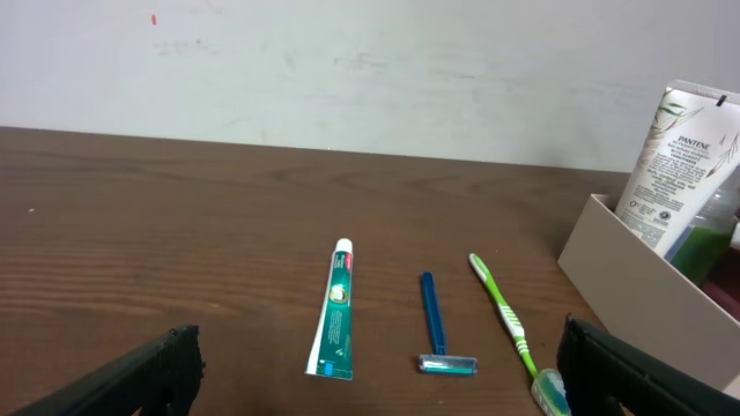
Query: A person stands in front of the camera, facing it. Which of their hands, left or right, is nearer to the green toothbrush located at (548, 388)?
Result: left
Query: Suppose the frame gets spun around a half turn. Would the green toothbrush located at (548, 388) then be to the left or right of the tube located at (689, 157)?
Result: right
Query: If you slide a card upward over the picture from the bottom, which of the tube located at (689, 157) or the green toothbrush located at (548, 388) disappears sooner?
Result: the green toothbrush
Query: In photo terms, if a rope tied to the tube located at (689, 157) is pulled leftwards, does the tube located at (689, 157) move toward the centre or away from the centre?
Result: toward the centre
